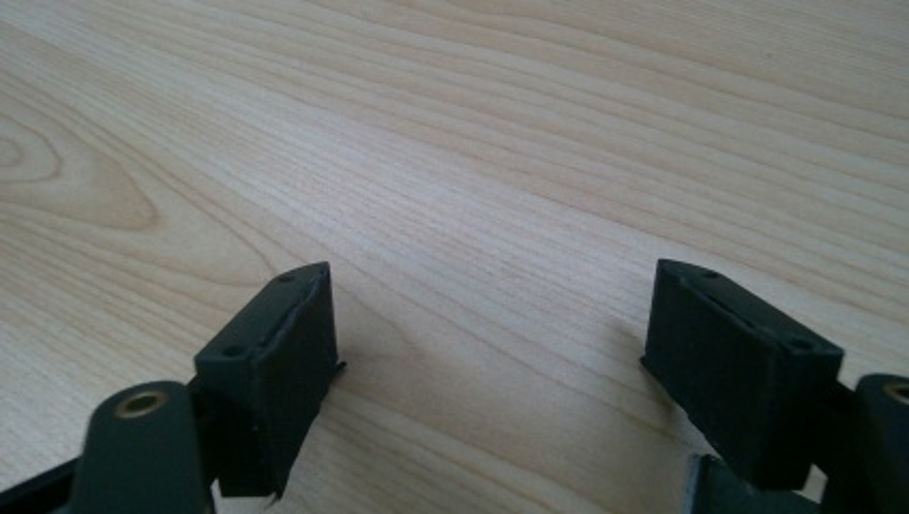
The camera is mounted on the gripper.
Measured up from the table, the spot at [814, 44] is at 0.000 m.
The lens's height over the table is 0.105 m.
